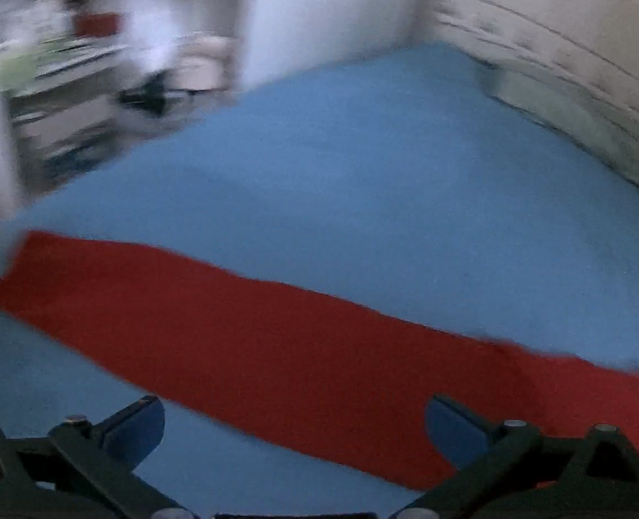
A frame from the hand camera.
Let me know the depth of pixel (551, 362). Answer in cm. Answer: Looks like 33.6 centimeters.
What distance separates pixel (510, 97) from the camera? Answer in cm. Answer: It's about 99.1 centimeters away.
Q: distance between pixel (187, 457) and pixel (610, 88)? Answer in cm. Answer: About 163.2 centimeters.
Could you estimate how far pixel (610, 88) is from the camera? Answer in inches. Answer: Somewhere near 44.3 inches.
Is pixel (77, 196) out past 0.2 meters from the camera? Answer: yep
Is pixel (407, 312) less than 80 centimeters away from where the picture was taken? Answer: yep
